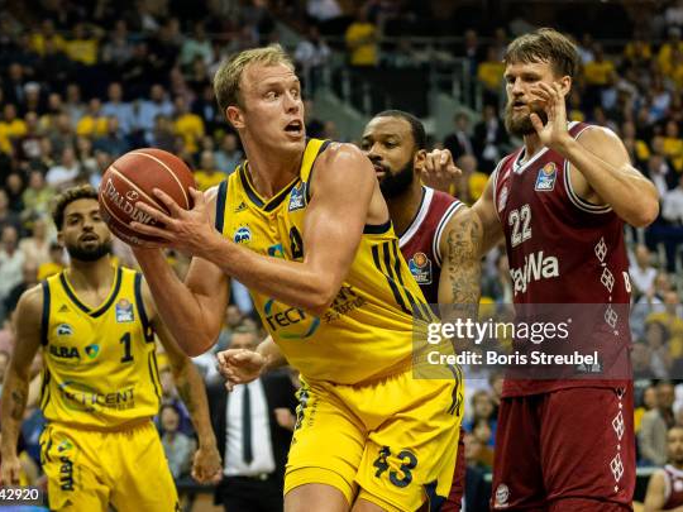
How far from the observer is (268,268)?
453 centimetres

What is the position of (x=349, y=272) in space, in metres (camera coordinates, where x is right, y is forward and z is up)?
(0.03, 5.07, -0.07)

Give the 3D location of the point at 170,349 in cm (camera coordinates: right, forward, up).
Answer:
(-103, 773, -57)

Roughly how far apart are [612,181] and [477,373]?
453 centimetres

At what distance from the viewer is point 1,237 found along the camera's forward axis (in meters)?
14.6

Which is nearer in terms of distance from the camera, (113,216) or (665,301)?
(113,216)

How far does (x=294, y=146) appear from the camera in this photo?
5055 mm

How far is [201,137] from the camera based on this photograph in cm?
1799

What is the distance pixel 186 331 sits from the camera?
16.3 ft

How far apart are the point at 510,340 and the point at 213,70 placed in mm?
14907

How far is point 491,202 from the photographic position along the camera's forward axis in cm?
641

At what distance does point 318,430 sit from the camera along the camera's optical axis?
5.11 m

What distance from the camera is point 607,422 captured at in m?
5.60

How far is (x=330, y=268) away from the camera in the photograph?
4676 mm

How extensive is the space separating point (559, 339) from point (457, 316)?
60 centimetres

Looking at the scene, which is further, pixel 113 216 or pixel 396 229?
pixel 396 229

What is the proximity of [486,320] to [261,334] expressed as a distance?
21.0 feet

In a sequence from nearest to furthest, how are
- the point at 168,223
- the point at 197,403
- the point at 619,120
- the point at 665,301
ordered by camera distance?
the point at 168,223
the point at 197,403
the point at 665,301
the point at 619,120

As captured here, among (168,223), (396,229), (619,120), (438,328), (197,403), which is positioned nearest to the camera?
(168,223)

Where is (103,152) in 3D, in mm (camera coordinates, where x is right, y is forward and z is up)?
(-3088, 16581, 1343)

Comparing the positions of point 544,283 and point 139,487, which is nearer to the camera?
point 544,283

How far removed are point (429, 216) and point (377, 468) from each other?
5.81 ft

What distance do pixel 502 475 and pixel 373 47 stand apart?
56.1ft
